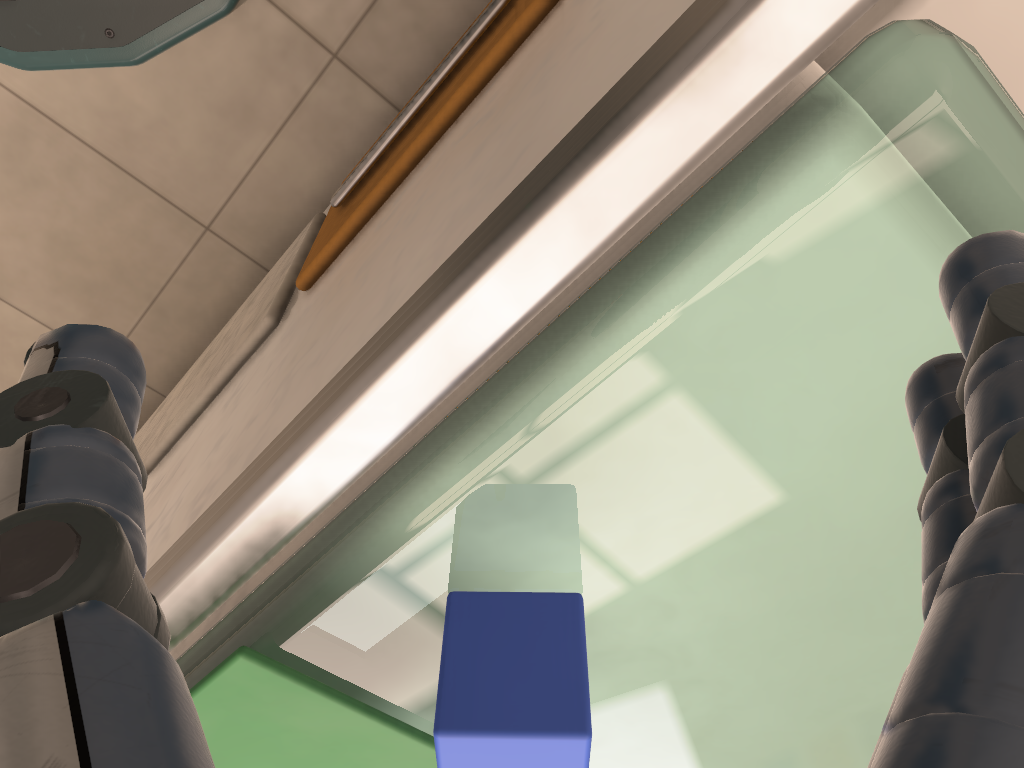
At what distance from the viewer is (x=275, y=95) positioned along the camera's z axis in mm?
978

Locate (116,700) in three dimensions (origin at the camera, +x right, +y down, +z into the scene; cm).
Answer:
(-3.2, 2.6, 6.6)

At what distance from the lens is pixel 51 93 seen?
98.1 cm

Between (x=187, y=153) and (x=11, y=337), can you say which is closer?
(x=187, y=153)

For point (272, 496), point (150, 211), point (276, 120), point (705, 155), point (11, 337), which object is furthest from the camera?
point (11, 337)

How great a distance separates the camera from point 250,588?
36.5cm

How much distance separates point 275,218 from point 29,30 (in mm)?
392

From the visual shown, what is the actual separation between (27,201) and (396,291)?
0.842 metres

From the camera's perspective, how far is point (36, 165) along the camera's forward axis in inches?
40.79

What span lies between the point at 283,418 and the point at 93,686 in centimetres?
46.5

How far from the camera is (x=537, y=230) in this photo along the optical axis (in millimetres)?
210

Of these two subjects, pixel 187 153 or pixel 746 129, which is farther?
pixel 187 153

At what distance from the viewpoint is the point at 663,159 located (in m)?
0.198

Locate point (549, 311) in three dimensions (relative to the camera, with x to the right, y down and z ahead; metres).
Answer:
(0.013, -0.025, 0.279)

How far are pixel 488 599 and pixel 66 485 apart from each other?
17.3 cm

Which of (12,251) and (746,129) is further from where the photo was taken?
(12,251)

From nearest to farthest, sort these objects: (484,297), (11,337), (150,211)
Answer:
1. (484,297)
2. (150,211)
3. (11,337)

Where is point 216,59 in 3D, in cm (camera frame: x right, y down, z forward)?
(-34.8, -38.3, 95.4)

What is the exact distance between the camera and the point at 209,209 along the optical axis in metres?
1.068

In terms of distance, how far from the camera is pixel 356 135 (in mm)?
1005

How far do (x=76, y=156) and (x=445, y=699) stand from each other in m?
1.039

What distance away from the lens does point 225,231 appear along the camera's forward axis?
108.7 centimetres

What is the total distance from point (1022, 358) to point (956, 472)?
2.0cm
